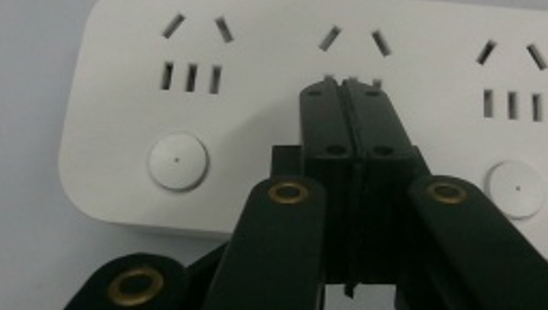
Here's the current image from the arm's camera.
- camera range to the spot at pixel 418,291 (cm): 7.1
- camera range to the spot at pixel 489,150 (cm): 11.5
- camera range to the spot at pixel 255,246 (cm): 6.4
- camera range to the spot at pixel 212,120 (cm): 12.1
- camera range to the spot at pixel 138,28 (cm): 12.8
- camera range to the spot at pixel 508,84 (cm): 11.8
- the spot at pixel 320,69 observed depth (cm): 12.2
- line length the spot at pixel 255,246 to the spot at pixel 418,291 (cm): 2.7
